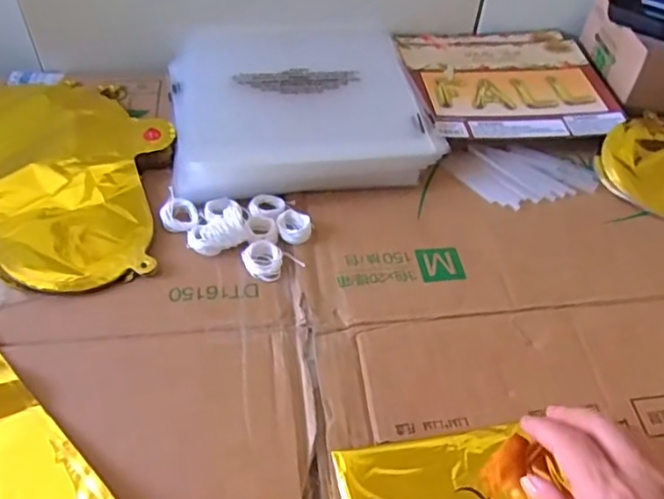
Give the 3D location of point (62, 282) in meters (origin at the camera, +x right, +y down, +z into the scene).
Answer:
(-0.194, 0.024, 0.447)

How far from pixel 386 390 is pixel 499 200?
0.690 feet

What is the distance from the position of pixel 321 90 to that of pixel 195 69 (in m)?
0.132

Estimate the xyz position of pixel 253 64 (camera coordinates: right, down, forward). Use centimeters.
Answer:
(-7.8, -18.4, 61.5)

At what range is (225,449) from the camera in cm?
37.4

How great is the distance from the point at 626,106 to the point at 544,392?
0.339 meters

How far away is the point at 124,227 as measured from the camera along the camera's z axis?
1.579ft

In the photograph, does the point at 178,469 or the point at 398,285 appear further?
the point at 398,285

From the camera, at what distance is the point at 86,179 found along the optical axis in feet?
1.683

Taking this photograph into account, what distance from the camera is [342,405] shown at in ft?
1.308

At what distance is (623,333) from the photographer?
1.453 ft

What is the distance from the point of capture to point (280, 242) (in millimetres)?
485

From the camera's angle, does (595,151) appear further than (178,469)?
Yes

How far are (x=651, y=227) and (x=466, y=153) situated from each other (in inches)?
6.62

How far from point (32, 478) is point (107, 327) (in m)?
0.108

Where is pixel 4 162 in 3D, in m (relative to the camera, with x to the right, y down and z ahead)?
(-0.280, -0.074, 0.529)

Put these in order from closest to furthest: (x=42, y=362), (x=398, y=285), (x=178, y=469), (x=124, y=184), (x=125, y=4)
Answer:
(x=178, y=469), (x=42, y=362), (x=398, y=285), (x=124, y=184), (x=125, y=4)

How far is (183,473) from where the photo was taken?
0.363 m

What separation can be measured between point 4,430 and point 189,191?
0.218 meters

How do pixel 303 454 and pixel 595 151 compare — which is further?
pixel 595 151

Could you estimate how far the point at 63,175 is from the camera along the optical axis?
513 mm

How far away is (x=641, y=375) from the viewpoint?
422mm

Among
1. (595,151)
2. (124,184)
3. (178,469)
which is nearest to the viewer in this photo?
(178,469)
